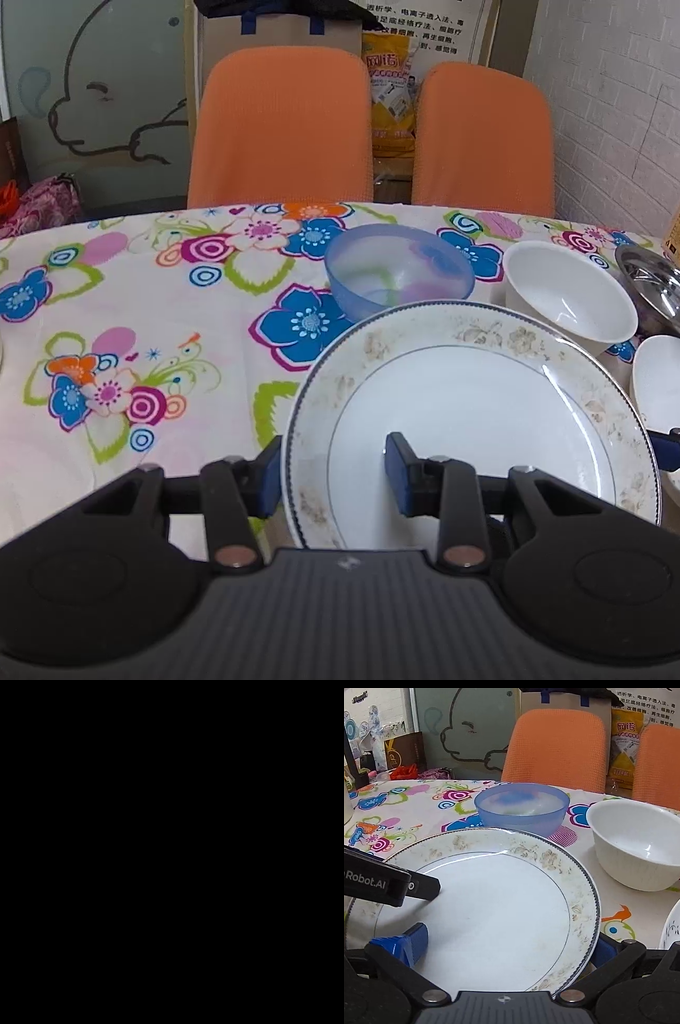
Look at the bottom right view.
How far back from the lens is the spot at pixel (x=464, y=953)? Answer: about 13.0 cm
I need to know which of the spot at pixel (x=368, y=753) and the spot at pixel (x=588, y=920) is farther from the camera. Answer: the spot at pixel (x=368, y=753)
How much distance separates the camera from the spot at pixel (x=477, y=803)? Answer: about 24.4 cm
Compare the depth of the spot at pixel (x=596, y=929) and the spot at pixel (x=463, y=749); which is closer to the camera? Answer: the spot at pixel (x=596, y=929)
